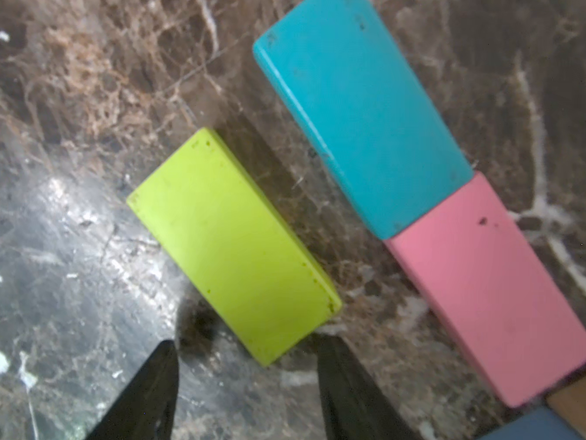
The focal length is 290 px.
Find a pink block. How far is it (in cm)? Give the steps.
Pixel: (489, 312)
Opposite edges: (433, 208), (555, 383)
Apparent size = √((555 − 433)² + (383 − 208)²) = 213 px
True size ≈ 6.1 cm
Depth = focal length × true size ÷ apparent size = 290 × 6.1 ÷ 213 = 8.3 cm
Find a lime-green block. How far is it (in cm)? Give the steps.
Pixel: (231, 244)
Opposite edges: (166, 160), (306, 336)
Apparent size = √((306 − 166)² + (336 − 160)²) = 225 px
True size ≈ 6.1 cm
Depth = focal length × true size ÷ apparent size = 290 × 6.1 ÷ 225 = 7.9 cm
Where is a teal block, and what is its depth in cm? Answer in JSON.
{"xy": [357, 99], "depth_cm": 7.5}
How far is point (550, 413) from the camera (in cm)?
9.7
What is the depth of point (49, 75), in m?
0.09
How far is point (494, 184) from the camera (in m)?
0.09
